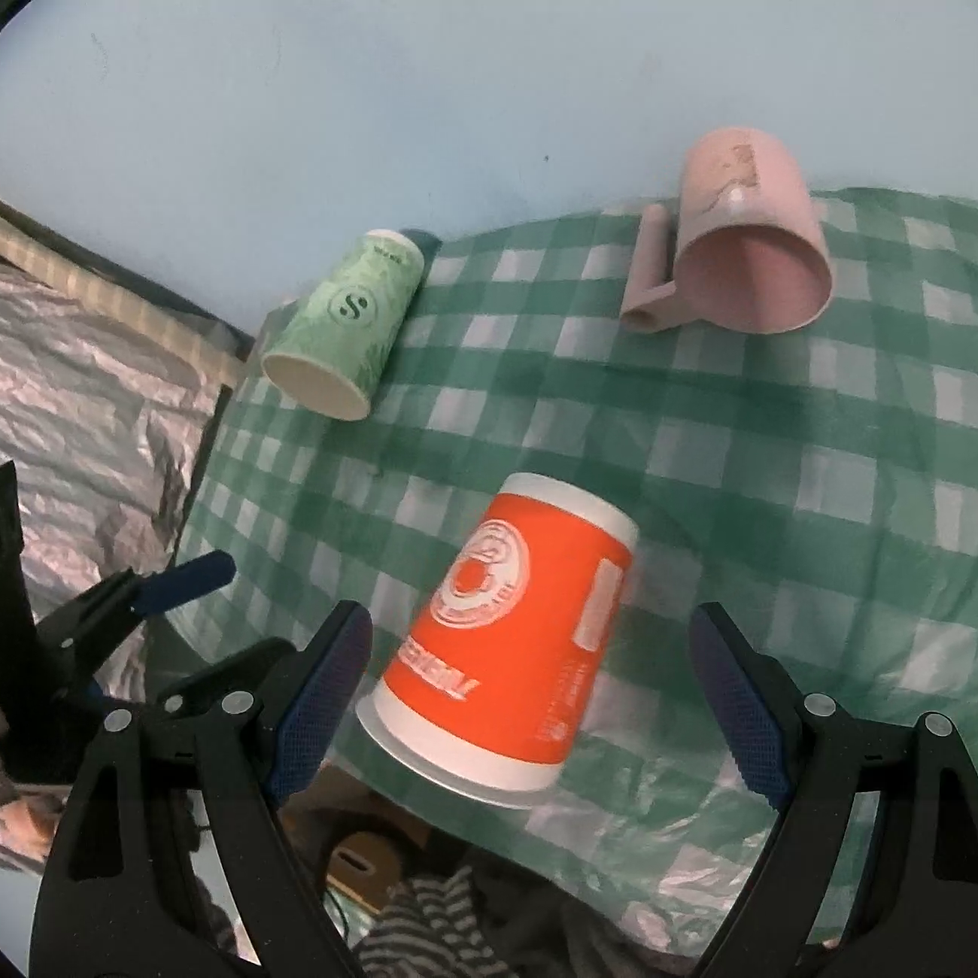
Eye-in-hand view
Is the orange paper cup at pixel [483, 694] narrow enough for the fingers, given they open to 4 centimetres?
[A] Yes
[B] No
B
For the pink mug at pixel [751, 256] to end up at the green cup at pixel [329, 358], does it shift right or left?
[A] left
[B] right
A
Okay, so there's the green cup at pixel [329, 358]. Is the green checked cloth at pixel [909, 490] closer to the camera than that, or farther?
[A] farther
[B] closer
B
quick depth q: does the green cup at pixel [329, 358] need to go farther from the cam or closer to the cam to get to the orange paper cup at pixel [483, 694]?
[A] closer
[B] farther
A
in this photo, which way does the green checked cloth at pixel [909, 490] have to slide to end up at the green cup at pixel [329, 358]: right or left?
[A] left
[B] right
A
In the picture, does the path from the orange paper cup at pixel [483, 694] to the pink mug at pixel [751, 256] go down or up?
[A] up
[B] down
A
The green cup at pixel [329, 358] is the destination. Which way should the orange paper cup at pixel [483, 694] be pushed: left or right?
[A] left
[B] right
A
